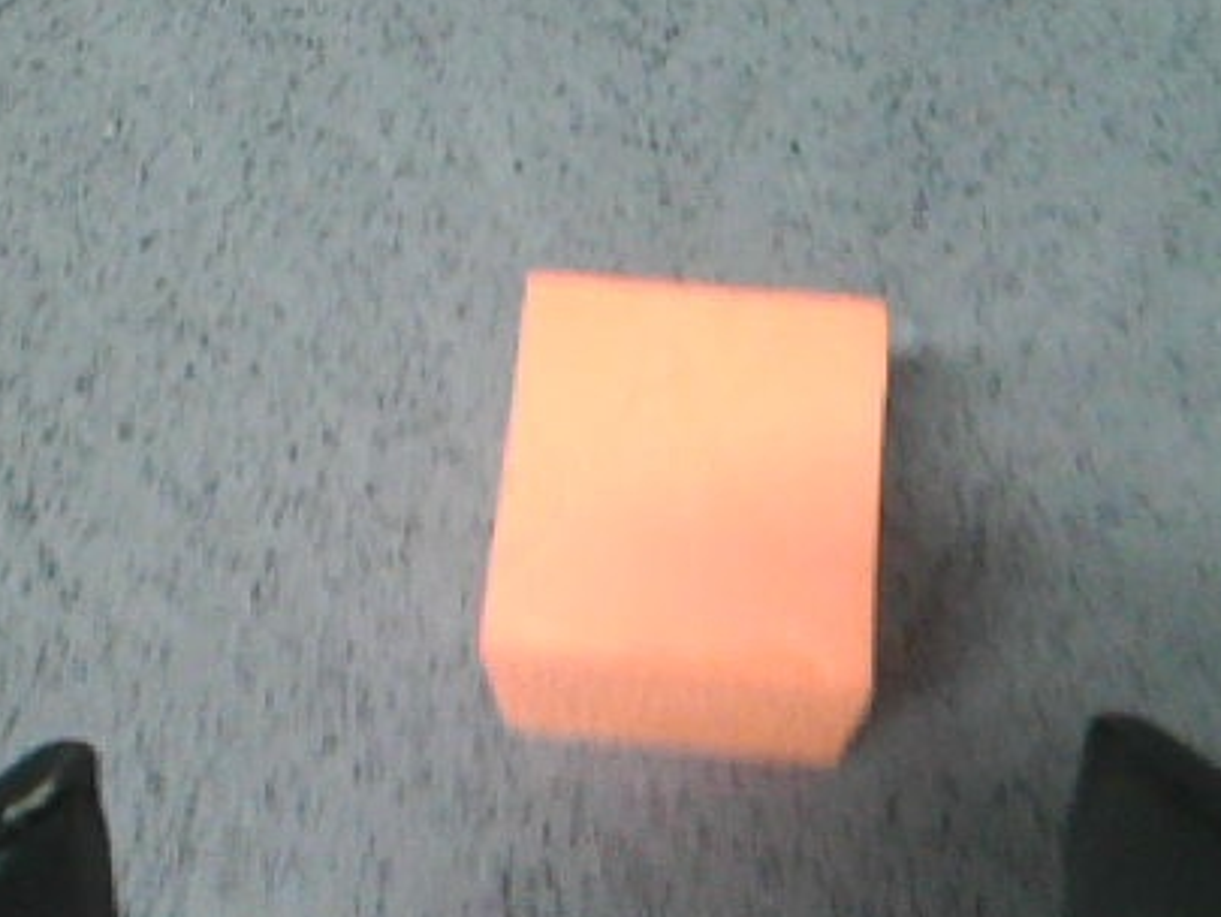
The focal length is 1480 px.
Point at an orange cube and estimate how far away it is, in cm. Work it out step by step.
Pixel: (691, 478)
Opposite edges: (501, 501), (879, 534)
Size in the image = sqrt((879 - 501)^2 + (534 - 501)^2) = 379 px
Actual size ≈ 5.8 cm
Depth = focal length * actual size / size in the image = 1480 * 5.8 / 379 = 22.6 cm
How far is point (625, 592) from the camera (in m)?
0.223
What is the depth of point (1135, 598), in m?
0.282
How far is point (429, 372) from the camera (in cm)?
30.5
